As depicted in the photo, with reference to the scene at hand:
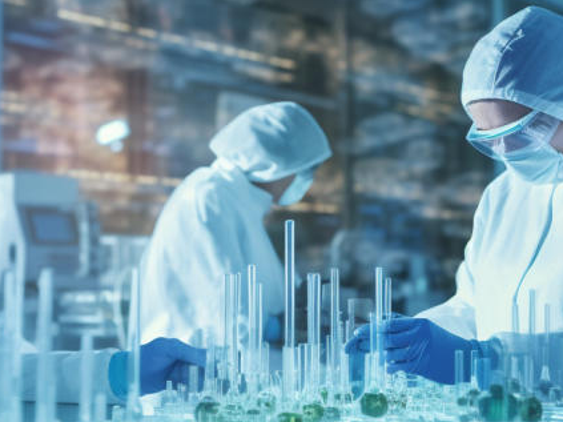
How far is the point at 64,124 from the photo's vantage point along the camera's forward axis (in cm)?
576

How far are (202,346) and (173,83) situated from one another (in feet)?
15.8

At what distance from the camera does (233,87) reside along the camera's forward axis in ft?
21.4

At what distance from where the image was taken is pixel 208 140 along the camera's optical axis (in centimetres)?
630

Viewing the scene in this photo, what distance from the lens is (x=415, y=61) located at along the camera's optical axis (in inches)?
289

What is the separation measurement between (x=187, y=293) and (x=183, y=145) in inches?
138

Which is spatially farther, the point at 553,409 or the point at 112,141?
the point at 112,141

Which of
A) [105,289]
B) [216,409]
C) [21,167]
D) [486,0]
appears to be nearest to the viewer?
[216,409]

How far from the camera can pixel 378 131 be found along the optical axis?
7.07 metres

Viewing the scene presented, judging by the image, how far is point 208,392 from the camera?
1213mm

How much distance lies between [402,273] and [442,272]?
1003mm

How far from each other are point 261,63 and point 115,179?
1.72 meters

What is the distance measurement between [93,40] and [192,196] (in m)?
3.39

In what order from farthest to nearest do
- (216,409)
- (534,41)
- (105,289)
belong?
1. (105,289)
2. (534,41)
3. (216,409)

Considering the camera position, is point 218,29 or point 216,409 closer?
point 216,409

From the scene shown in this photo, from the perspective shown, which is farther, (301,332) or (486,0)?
(486,0)

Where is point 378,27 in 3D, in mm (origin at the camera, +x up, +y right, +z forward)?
(1603, 842, 7207)

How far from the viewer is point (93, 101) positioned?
19.5 feet

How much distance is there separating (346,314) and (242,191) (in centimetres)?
149

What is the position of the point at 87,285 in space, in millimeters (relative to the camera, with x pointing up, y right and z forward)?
(-403, -1053, 4302)

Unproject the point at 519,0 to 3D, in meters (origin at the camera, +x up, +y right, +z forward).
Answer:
(1.76, 1.99, 6.97)

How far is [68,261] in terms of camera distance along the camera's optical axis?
13.8 ft

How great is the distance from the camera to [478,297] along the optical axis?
2.08 metres
